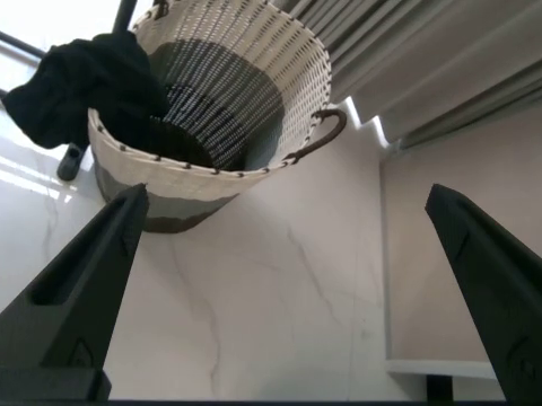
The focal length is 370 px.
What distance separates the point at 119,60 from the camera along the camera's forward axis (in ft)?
1.645

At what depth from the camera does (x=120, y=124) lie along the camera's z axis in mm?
583

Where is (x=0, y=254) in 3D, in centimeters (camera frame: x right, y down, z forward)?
(-56.0, 10.7, 73.3)

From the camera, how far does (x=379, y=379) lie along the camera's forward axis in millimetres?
1269

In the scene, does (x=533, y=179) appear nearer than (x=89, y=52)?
No

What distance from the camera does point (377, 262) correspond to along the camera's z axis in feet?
4.733

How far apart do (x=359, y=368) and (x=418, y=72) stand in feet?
3.592

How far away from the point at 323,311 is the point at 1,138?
1011mm

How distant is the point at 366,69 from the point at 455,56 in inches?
12.20

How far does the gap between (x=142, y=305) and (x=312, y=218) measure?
2.198 ft

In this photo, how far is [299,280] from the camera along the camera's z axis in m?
1.183

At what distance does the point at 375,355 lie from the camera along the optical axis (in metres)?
1.286

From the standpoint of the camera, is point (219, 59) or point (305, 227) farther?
point (305, 227)

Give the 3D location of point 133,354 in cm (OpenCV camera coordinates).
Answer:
(-31.6, 35.1, 83.1)

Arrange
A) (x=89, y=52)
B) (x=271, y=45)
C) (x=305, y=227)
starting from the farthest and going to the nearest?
1. (x=305, y=227)
2. (x=271, y=45)
3. (x=89, y=52)

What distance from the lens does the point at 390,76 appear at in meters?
1.434

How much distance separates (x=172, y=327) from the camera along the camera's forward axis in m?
0.899

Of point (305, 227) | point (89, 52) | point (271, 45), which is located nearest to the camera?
point (89, 52)

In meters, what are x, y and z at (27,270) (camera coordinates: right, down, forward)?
(-0.516, 0.143, 0.753)

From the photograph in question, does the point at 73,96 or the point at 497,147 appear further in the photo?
the point at 497,147

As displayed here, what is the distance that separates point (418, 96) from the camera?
4.861 ft

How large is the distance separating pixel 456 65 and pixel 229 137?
903mm

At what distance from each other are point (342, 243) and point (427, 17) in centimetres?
81.1
